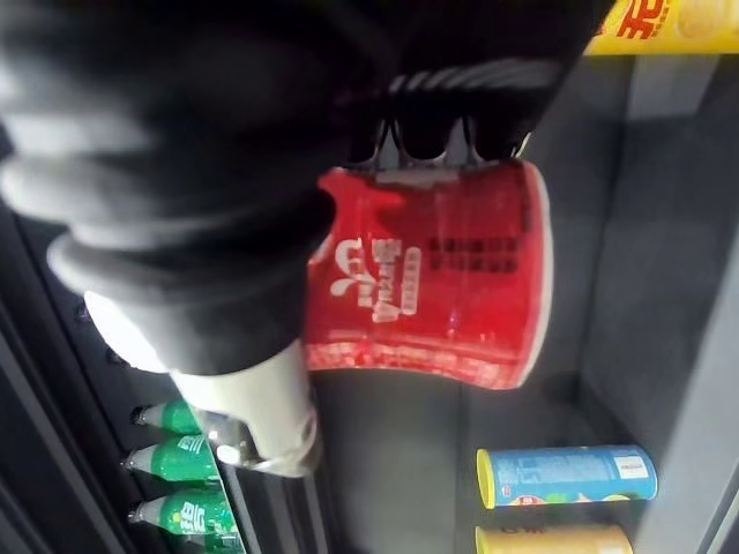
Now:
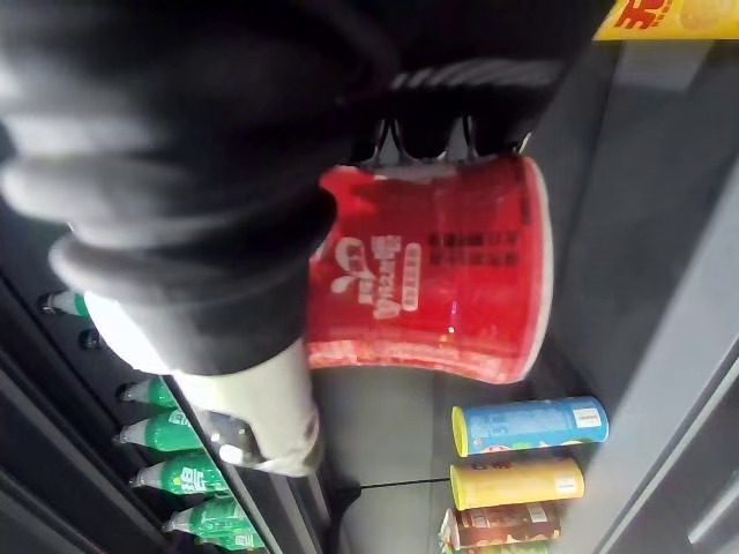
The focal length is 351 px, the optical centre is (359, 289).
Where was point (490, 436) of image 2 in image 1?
[520, 484]
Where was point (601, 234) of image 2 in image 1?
[629, 264]
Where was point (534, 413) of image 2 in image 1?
[569, 459]
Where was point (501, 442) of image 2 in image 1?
[533, 492]
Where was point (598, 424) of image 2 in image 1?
[645, 475]
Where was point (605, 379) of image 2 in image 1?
[647, 423]
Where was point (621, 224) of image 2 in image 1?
[650, 250]
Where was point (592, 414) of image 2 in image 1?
[637, 464]
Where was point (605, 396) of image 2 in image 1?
[649, 444]
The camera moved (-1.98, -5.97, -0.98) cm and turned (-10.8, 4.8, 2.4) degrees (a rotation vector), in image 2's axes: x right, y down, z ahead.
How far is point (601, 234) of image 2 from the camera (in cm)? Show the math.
Same point in image 1: (629, 264)
Lens distortion: small
Corrected for the turn = (629, 264) rotated by (10.8, -4.8, -2.4) degrees = (590, 189)
Shift in y = 189 - 234 = -45 px
Pixels from centre = 189 - 289 = -100 px
Depth = (focal length × move down - pixels from centre × move ahead) / shift = (351 × (-5.97) - (-100) × (-0.98)) / (-45) = (-2095.47 - 98) / (-45) = -2193.47 / (-45) = 48.7 cm
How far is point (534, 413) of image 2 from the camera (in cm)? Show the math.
Same point in image 1: (569, 459)
Lens distortion: small
Corrected for the turn = (569, 459) rotated by (10.8, -4.8, -2.4) degrees = (524, 371)
Shift in y = 371 - 413 = -42 px
Pixels from centre = 371 - 289 = 82 px
Depth = (focal length × move down - pixels from centre × move ahead) / shift = (351 × (-5.97) - 82 × (-0.98)) / (-42) = (-2095.47 - (-80.36)) / (-42) = -2015.11 / (-42) = 48.0 cm
